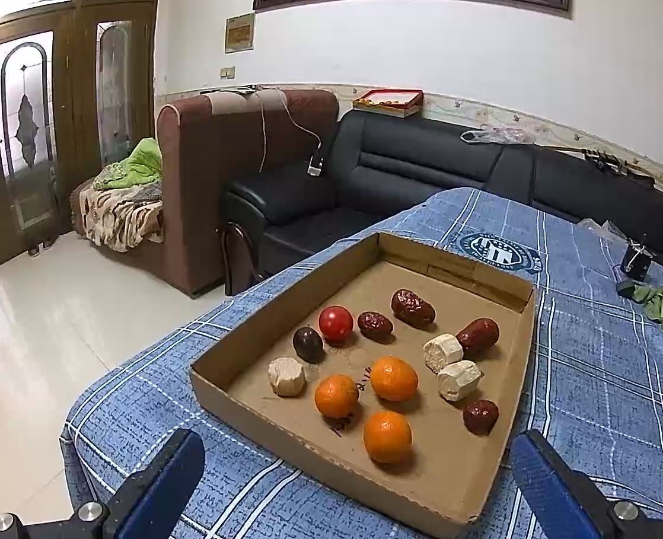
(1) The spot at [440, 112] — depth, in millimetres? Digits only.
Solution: 1649
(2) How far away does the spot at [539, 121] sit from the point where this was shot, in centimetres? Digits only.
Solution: 137.3
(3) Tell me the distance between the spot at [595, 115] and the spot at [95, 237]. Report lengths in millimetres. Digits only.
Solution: 2847
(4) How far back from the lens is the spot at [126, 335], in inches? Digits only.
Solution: 57.0
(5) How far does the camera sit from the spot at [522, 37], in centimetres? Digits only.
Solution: 125.7
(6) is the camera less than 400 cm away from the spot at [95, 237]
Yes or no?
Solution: yes
